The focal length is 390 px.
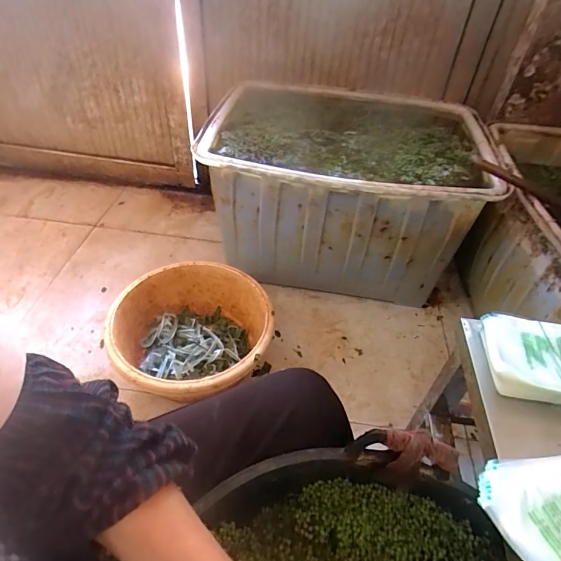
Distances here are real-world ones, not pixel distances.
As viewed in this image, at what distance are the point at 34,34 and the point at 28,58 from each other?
9.2 cm

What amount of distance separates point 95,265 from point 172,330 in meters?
0.436

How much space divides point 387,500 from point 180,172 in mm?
1476

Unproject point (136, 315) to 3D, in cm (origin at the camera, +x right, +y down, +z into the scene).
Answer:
(-38.5, 9.3, 103.6)

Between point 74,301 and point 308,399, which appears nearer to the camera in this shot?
point 308,399

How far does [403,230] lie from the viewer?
1.005 metres

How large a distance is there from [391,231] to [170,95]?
3.303 ft

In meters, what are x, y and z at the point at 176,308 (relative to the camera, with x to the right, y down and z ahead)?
(-0.304, 0.080, 1.131)

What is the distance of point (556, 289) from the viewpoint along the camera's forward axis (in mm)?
819

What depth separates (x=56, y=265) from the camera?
1.319 metres

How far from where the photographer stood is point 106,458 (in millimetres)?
286

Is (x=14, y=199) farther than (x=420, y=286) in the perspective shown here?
Yes

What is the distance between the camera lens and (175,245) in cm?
142.1

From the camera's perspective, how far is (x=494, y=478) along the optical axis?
42.1 centimetres

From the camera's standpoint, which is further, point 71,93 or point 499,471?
point 71,93

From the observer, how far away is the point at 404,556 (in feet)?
1.473

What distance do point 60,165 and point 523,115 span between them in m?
1.838

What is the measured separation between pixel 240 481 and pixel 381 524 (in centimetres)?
20.4

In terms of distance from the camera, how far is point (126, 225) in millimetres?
1504

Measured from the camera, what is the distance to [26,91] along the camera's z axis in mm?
1549

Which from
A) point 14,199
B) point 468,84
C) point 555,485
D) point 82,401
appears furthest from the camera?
point 14,199

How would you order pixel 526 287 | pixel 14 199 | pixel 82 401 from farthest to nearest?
1. pixel 14 199
2. pixel 526 287
3. pixel 82 401

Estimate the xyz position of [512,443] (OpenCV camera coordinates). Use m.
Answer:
(0.281, 0.197, 0.469)
